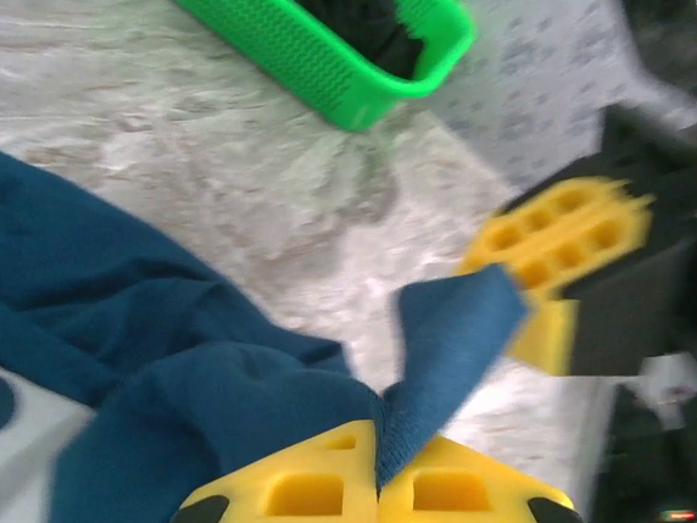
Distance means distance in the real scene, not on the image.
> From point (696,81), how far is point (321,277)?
about 31.1 centimeters
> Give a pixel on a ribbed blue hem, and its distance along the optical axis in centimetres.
(444,354), 8.6 centimeters
